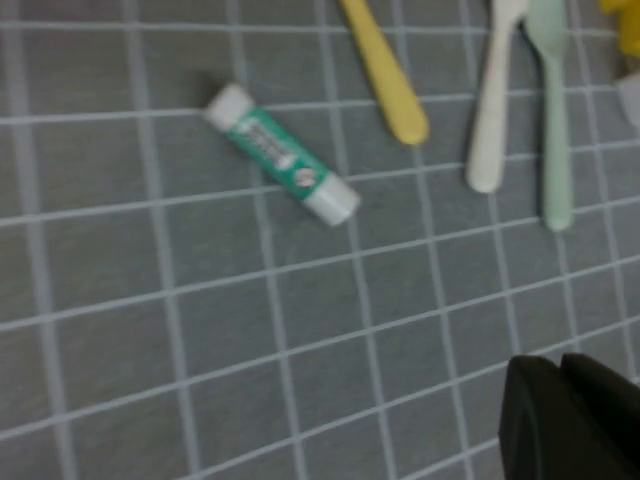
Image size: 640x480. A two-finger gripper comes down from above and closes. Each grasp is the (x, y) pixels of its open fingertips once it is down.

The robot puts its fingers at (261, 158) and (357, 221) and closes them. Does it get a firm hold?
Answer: No

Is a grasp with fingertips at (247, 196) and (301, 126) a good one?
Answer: Yes

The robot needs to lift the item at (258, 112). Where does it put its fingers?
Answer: [[256, 195], [300, 133]]

